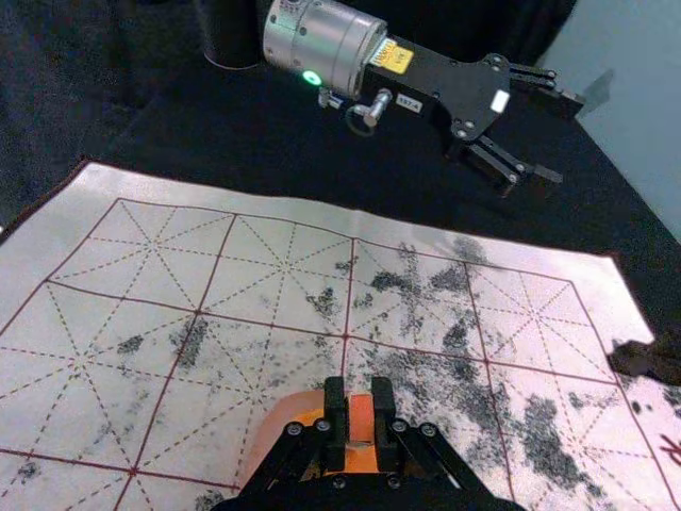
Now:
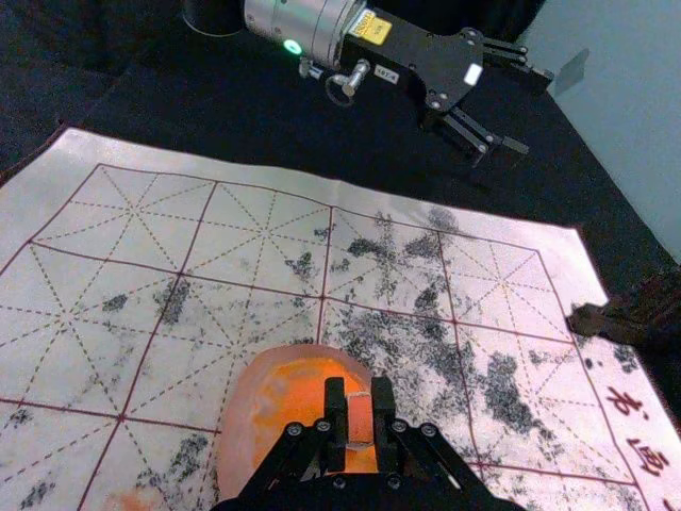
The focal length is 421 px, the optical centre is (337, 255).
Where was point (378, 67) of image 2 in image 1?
[400, 96]
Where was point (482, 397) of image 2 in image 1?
[521, 447]
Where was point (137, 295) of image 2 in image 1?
[153, 336]
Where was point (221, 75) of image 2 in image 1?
[241, 106]
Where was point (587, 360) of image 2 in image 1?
[635, 403]
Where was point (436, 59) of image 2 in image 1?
[461, 87]
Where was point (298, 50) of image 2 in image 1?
[318, 81]
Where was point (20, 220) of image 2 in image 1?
[39, 258]
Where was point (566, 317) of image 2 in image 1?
[607, 355]
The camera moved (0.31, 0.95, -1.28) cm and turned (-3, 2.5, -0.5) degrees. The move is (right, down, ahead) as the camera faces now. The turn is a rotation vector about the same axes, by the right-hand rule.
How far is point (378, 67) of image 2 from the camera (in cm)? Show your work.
Same point in image 1: (400, 96)
Lens distortion: small
Corrected for the turn = (400, 96) rotated by (3, -2.5, 0.5) degrees = (384, 72)
Parallax in x = 384 - 378 = 6 px, too small to triangulate
Depth ~ 29.6 cm
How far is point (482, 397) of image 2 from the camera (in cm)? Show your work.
Same point in image 1: (521, 447)
Lens distortion: small
Corrected for the turn = (521, 447) rotated by (3, -2.5, 0.5) degrees = (494, 419)
Parallax in y = 419 - 397 = 22 px
Pixels from centre = 419 - 255 = 164 px
Depth = (focal length * move down - pixels from centre * move ahead) / parallax = (421 * 0.95 - 164 * (-1.28)) / 22 = (399.95 - (-209.92)) / 22 = 609.87 / 22 = 27.7 cm
